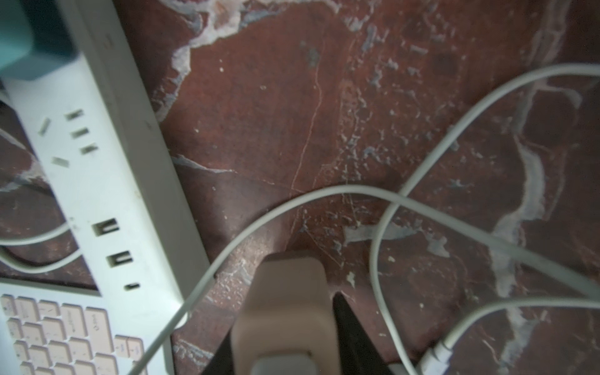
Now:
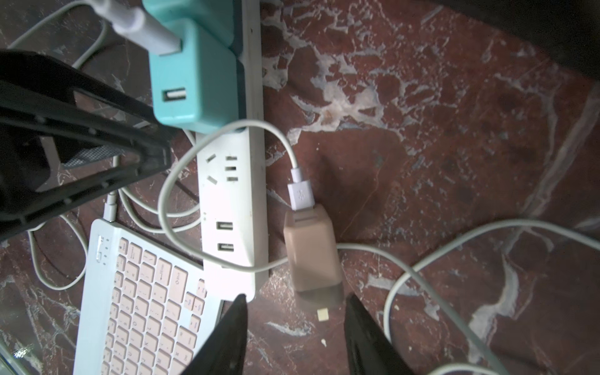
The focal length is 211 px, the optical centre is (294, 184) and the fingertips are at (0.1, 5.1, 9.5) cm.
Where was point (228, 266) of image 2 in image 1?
[135, 284]
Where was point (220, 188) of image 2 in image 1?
[77, 170]
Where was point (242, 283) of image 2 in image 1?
[164, 301]
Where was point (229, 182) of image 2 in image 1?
[87, 156]
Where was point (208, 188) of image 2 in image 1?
[61, 177]
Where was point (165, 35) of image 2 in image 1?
out of view
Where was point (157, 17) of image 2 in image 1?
out of view
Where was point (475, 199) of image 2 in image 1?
[461, 66]
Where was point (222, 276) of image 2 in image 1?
[132, 300]
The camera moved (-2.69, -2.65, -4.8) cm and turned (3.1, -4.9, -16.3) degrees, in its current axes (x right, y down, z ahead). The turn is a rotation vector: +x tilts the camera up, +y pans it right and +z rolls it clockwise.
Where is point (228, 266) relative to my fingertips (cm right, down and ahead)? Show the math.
Match in image 1: (135, 284)
Lens distortion: small
With the camera's turn undone = (135, 284) rotated by (-3.1, 4.9, 16.3) degrees = (137, 247)
Parallax in x = 137 - 228 = -91 px
Pixels from centre = 137 - 294 = -157 px
Depth = (focal length · move right - pixels from centre · move ahead) / parallax = (211 · (-2.69) - (-157) · (-4.8)) / (-91) = (-567.59 - 753.6) / (-91) = -1321.19 / (-91) = 14.5 cm
Right of the camera ≈ -4.6 cm
Down from the camera ≈ 5.2 cm
From the fingertips = (right, down, depth) - fingertips = (-4.6, 5.2, 14.5) - (0.1, 5.1, 9.5) = (-4.7, 0.1, 5.0) cm
Would closing now pinch that exact spot? no
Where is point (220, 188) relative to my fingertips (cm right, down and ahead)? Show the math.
Match in image 1: (77, 170)
Lens distortion: small
With the camera's turn undone = (77, 170) rotated by (-3.1, 4.9, 16.3) degrees = (122, 129)
Parallax in x = 122 - 220 = -98 px
Pixels from centre = 122 - 294 = -172 px
Depth = (focal length · move right - pixels from centre · move ahead) / parallax = (211 · (-2.69) - (-172) · (-4.8)) / (-98) = (-567.59 - 825.6) / (-98) = -1393.19 / (-98) = 14.2 cm
Right of the camera = (x - centre x) · depth / focal length = (220 - 294) · 14.2 / 211 = -5.0 cm
Down from the camera = (y - centre y) · depth / focal length = (188 - 184) · 14.2 / 211 = 0.3 cm
From the fingertips = (right, down, depth) - fingertips = (-5.0, 0.3, 14.2) - (0.1, 5.1, 9.5) = (-5.1, -4.8, 4.7) cm
Would closing now pinch that exact spot? no
